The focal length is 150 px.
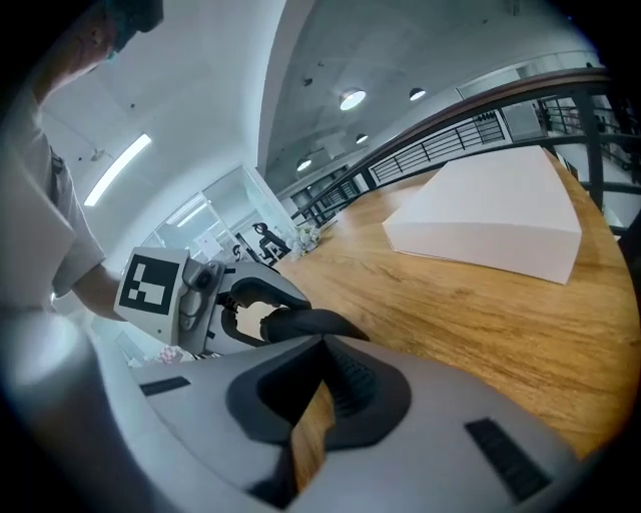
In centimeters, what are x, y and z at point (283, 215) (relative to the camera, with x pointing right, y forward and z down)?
(-71.9, 265.7, -79.9)

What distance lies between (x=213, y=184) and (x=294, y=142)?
2.974m

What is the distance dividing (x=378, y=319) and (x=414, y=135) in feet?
2.813

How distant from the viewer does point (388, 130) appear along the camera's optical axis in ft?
13.046

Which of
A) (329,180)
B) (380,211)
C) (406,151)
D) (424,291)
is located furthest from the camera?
(329,180)

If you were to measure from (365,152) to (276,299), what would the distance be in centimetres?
695.7

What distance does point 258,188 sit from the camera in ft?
8.051

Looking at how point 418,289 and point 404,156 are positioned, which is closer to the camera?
point 418,289

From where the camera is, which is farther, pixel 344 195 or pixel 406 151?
pixel 344 195

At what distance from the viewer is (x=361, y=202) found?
79.8 centimetres

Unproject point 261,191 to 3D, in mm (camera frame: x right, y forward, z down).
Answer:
(-1096, 2461, -1211)

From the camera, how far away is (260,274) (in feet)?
0.569

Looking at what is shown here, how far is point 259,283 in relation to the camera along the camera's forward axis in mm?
170

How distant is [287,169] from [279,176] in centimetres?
34.4

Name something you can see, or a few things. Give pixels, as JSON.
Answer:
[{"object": "case", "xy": [315, 322]}]

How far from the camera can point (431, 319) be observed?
12.7 cm

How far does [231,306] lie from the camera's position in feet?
0.587

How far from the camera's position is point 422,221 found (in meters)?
0.167
